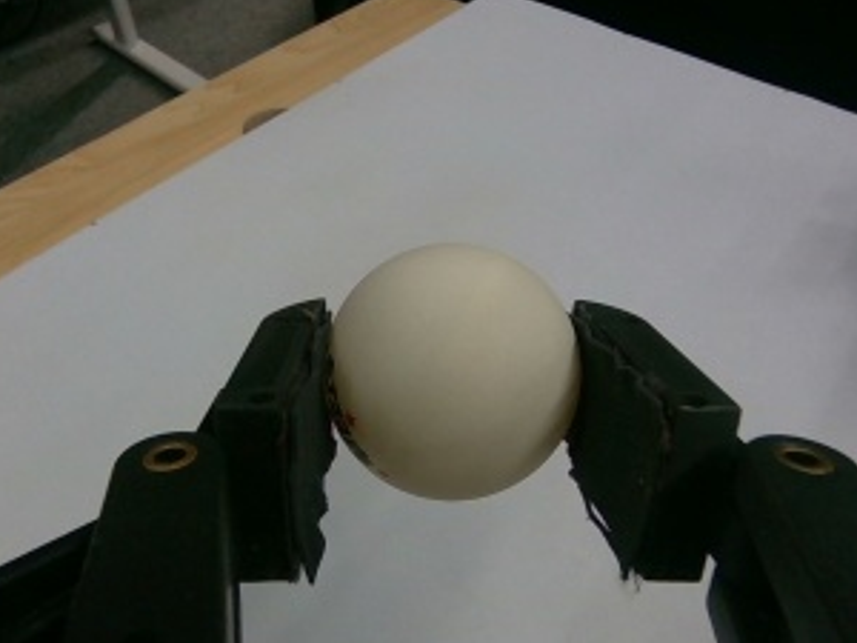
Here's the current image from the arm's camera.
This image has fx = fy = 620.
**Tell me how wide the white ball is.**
For the white ball, the width is 38 millimetres.

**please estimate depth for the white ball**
The camera is separated from the white ball by 89 millimetres.

